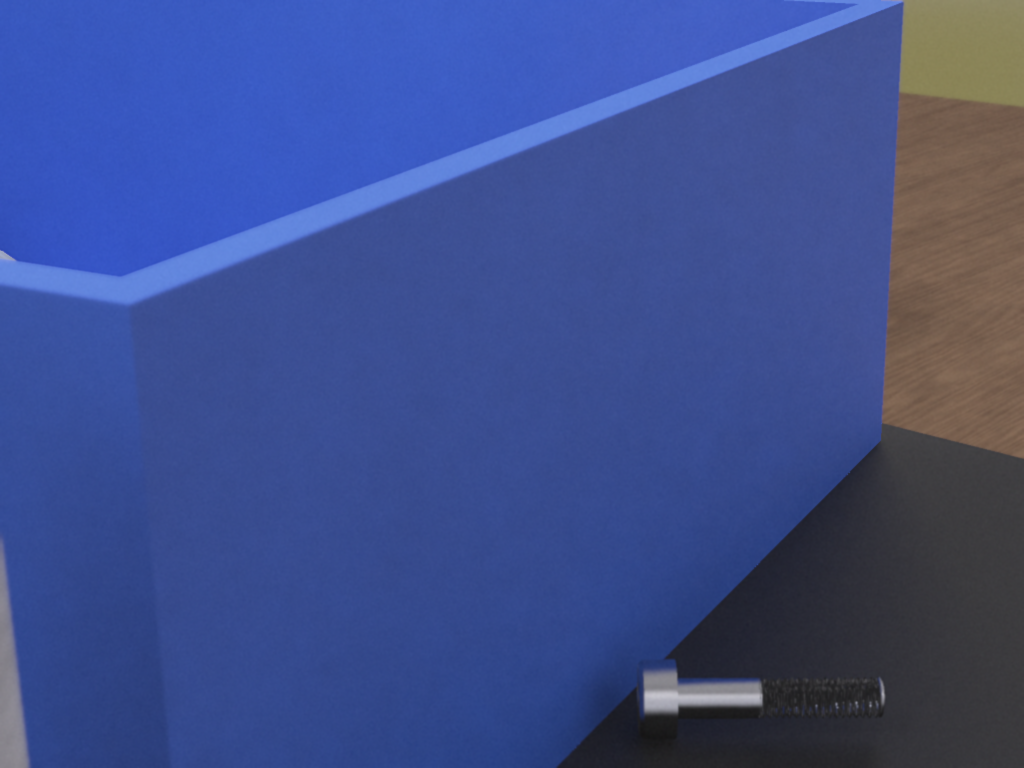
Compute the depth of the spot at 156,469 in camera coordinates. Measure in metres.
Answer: Relative to the camera, the spot at 156,469 sits at a depth of 0.225 m.
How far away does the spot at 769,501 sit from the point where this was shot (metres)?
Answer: The spot at 769,501 appears at a camera distance of 0.428 m.
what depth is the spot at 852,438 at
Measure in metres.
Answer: Along the camera's viewing axis, the spot at 852,438 is 0.478 m out.
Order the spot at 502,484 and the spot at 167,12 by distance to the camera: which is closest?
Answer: Between the spot at 502,484 and the spot at 167,12, the one more in the foreground is the spot at 502,484.
